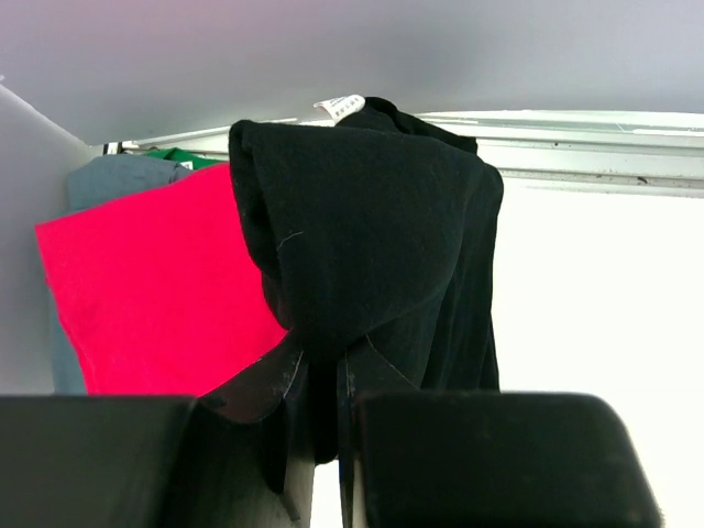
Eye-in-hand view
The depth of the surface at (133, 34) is 29 cm.
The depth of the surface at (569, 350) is 36 cm.
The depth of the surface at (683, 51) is 29 cm.
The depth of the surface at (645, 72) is 32 cm.
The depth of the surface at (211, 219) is 31 cm.
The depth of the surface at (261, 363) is 10 cm.
